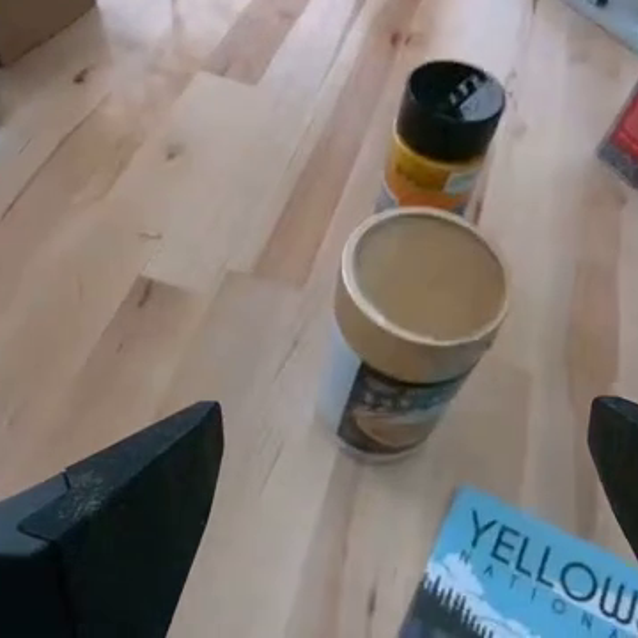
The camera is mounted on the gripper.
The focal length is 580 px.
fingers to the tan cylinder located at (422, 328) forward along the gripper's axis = 7.2 cm
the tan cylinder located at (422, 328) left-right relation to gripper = Right
